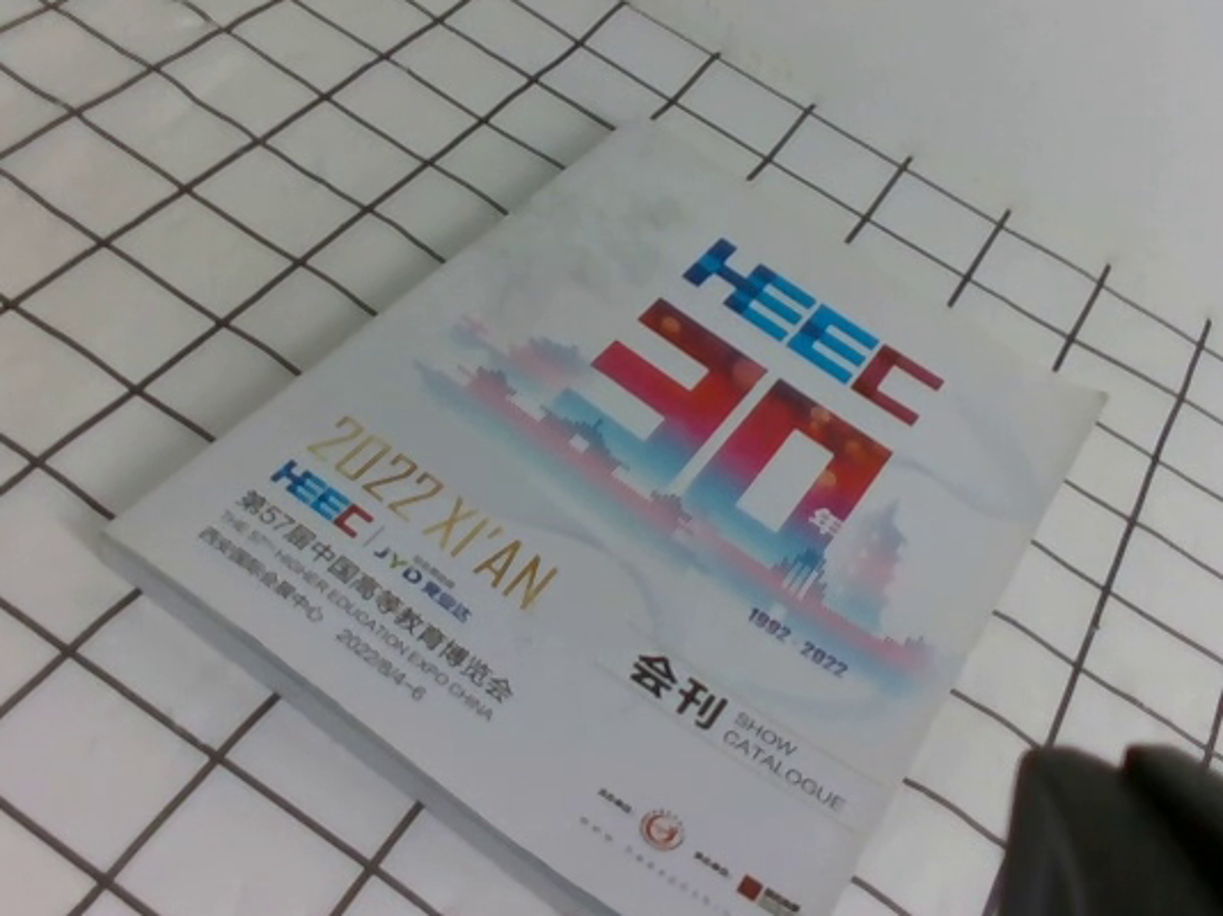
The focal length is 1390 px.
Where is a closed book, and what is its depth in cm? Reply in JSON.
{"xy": [610, 562], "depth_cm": 42.4}
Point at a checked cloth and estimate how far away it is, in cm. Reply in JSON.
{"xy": [14, 241], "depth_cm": 44.9}
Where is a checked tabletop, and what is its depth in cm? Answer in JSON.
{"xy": [14, 653], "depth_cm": 36.5}
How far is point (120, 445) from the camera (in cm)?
41.3
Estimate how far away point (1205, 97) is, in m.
0.544
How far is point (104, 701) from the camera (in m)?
0.364
